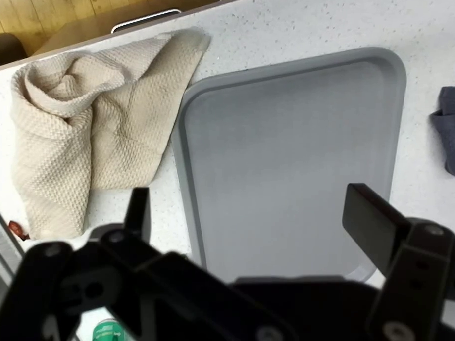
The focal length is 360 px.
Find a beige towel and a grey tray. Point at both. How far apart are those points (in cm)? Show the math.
Beige towel: at (98, 100), depth ≈ 39.8 cm
Grey tray: at (285, 134), depth ≈ 47.2 cm
Difference across the image ≈ 22.9 cm
Depth difference = 47.2 − 39.8 = 7.4 cm
Total distance = √(difference across the image² + depth difference²) = √(22.9² + 7.4²) = 24.1 cm
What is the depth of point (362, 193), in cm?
14.4
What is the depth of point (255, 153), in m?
0.478
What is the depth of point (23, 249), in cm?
50.3
